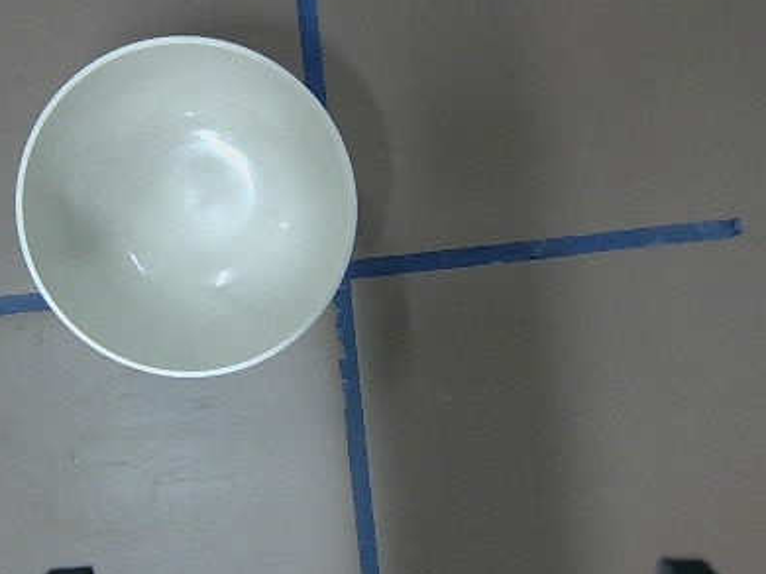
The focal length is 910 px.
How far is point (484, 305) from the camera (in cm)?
47.4
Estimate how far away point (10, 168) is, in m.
0.47
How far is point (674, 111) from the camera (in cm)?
45.7
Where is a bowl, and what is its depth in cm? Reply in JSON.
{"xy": [187, 183], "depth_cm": 47.2}
